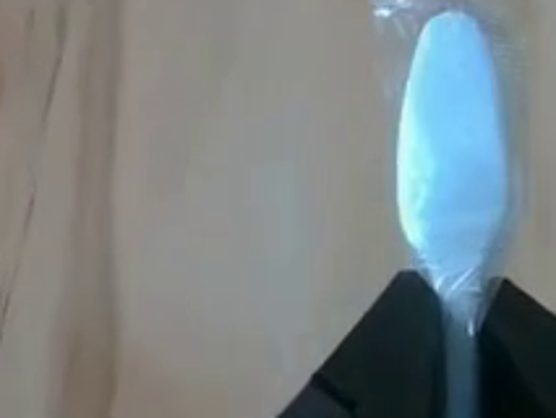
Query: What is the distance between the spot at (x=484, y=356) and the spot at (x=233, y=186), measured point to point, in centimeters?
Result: 8.5 centimeters
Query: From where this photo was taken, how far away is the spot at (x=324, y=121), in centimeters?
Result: 16.8 centimeters
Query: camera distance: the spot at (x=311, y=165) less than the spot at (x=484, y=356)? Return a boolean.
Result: false
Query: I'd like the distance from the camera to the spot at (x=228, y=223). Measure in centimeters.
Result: 16.0 centimeters
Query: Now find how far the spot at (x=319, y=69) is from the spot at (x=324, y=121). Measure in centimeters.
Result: 1.2 centimeters
